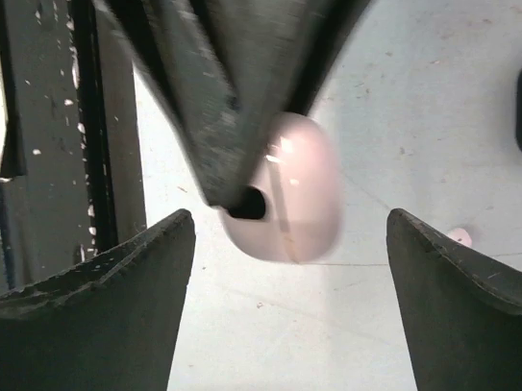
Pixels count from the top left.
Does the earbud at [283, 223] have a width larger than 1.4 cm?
yes
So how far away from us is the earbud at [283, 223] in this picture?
13.4 cm
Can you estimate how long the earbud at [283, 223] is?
4.7 cm
